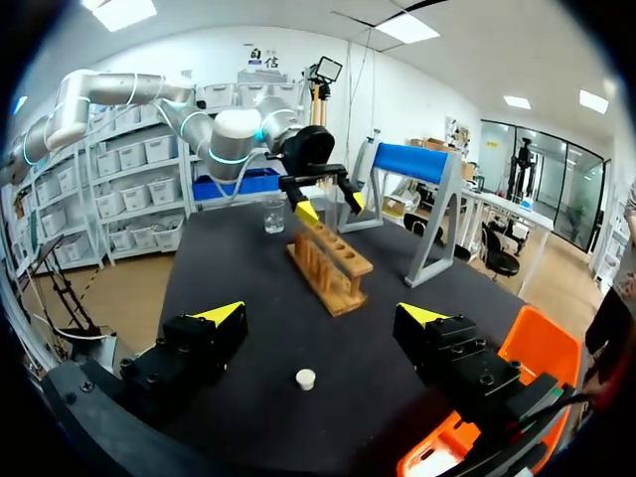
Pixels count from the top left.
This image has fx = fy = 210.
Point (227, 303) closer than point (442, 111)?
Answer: Yes.
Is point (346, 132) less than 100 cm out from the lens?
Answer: No.
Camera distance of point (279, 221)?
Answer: 60.4 cm.
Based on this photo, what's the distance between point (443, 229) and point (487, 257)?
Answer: 121.9 cm.
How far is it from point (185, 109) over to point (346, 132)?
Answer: 251.0 cm.
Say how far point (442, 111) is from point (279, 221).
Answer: 445.4 cm.
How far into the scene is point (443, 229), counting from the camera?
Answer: 219.0 cm.
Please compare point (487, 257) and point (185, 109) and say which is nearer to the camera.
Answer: Point (185, 109).
